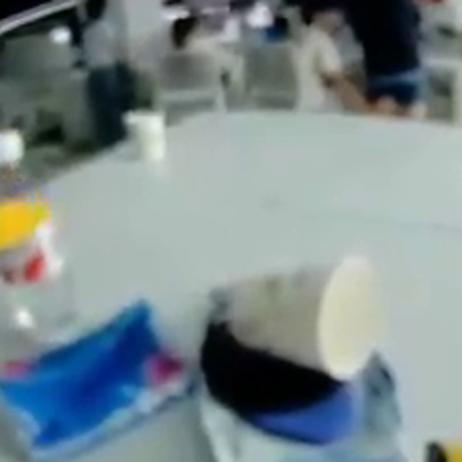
So how far away from us is the bottle seen at (x=35, y=267) in this picture? Tell me briefly. Answer: 30.6 cm from the camera.
So how far away from us is the pale blue packet seen at (x=306, y=460) in this picture? Tell me briefly. Answer: 21.9 cm from the camera.
So how far away from us is the tipped paper cup seen at (x=296, y=316) in this picture? Tell me briefly. Answer: 23.3 cm from the camera.
So how far away from us is the blue snack packet seen at (x=92, y=379) in this picture? Tell me briefly. Answer: 28.5 cm from the camera.
For my lab report, what is the width of the tipped paper cup seen at (x=296, y=316)? Answer in a sentence. Answer: I'd put it at 5.8 cm.
